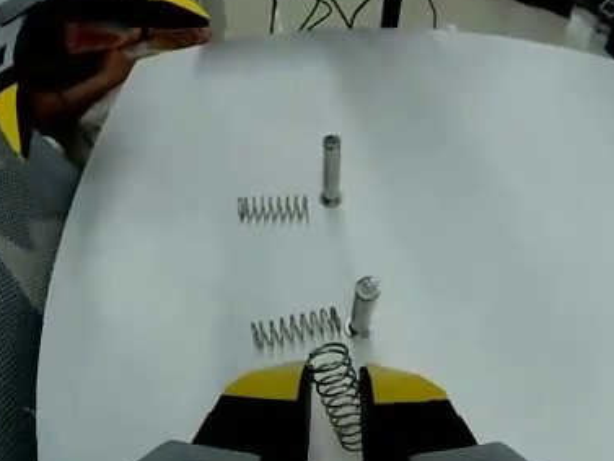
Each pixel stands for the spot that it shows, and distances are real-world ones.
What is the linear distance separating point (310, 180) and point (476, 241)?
5.41 inches

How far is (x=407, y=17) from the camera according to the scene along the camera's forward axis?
7.972 ft

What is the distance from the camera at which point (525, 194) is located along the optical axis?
258 millimetres

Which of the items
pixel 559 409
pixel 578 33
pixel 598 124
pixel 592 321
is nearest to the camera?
pixel 559 409

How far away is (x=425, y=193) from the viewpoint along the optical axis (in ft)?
0.86

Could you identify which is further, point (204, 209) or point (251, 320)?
point (204, 209)

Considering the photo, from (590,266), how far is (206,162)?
342mm

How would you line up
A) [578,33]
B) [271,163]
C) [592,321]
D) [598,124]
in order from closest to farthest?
1. [592,321]
2. [271,163]
3. [598,124]
4. [578,33]

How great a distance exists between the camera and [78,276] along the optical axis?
0.746 ft

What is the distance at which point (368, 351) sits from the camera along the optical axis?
0.19 metres

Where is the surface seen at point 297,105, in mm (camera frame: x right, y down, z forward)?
(-11, -127, 334)

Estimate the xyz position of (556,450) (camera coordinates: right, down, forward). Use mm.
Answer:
(151, 141, 140)

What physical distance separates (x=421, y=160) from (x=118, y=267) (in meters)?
0.26

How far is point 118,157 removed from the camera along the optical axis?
30.4 cm

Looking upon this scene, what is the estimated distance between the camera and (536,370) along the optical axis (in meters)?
0.17

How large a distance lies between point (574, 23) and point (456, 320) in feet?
17.43

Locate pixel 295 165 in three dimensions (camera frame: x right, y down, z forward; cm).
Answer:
(-1.0, -5.4, 28.4)

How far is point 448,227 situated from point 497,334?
0.09 m

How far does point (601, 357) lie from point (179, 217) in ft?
1.11

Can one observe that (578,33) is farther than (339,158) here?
Yes

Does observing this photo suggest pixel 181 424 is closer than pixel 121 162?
Yes

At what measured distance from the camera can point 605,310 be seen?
0.19 m

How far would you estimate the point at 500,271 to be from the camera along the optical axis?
0.714 feet
